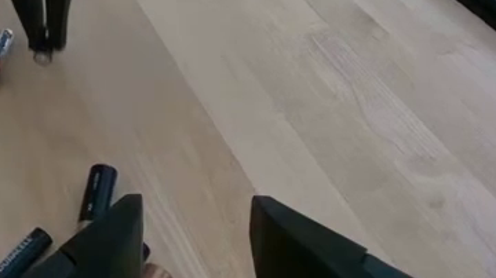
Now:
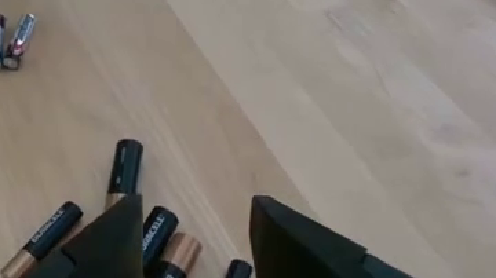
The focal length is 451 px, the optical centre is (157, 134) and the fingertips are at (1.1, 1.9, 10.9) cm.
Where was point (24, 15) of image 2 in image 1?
[2, 31]
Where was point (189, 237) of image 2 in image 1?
[160, 269]
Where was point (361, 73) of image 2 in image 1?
[341, 99]
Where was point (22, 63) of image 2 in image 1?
out of view
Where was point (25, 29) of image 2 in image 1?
[2, 46]
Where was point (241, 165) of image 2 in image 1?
[216, 191]
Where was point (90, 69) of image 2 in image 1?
[67, 89]
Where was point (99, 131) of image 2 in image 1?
[74, 155]
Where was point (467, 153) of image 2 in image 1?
[443, 183]
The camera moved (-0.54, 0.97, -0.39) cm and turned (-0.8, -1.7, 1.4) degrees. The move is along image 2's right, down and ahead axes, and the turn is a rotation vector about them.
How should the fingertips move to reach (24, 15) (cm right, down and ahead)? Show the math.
In image 1: (2, 31)
Lens distortion: small
Without the rotation = (2, 31) rotated by (0.8, 1.7, -1.4) degrees = (14, 29)
Parallax in y = 29 - 15 = 14 px
Pixels from centre = 29 - 134 = -105 px
Depth = (focal length * move down - pixels from centre * move ahead) / parallax = (451 * 0.97 - (-105) * (-0.39)) / 14 = (437.47 - 40.95) / 14 = 396.52 / 14 = 28.3 cm
Right of the camera = (x - centre x) * depth / focal length = (24 - 157) * 28.3 / 451 = -8.3 cm
Down from the camera = (y - centre y) * depth / focal length = (15 - 134) * 28.3 / 451 = -7.5 cm
From the fingertips = (right, down, depth) - fingertips = (-8.3, -7.5, 28.3) - (1.1, 1.9, 10.9) = (-9.4, -9.4, 17.4) cm
Between the fingers? no
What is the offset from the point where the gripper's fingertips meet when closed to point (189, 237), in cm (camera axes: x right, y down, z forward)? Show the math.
In image 1: (160, 269)
Lens distortion: small
Without the rotation = (160, 269) rotated by (0.8, 1.7, -1.4) degrees = (177, 262)
Parallax in y = 262 - 237 = 25 px
Pixels from centre = 262 - 134 = 128 px
Depth = (focal length * move down - pixels from centre * move ahead) / parallax = (451 * 0.97 - 128 * (-0.39)) / 25 = (437.47 - (-49.92)) / 25 = 487.39 / 25 = 19.5 cm
Right of the camera = (x - centre x) * depth / focal length = (189 - 157) * 19.5 / 451 = 1.4 cm
Down from the camera = (y - centre y) * depth / focal length = (237 - 134) * 19.5 / 451 = 4.5 cm
From the fingertips = (right, down, depth) - fingertips = (1.4, 4.5, 19.5) - (1.1, 1.9, 10.9) = (0.3, 2.6, 8.6) cm
Between the fingers? no
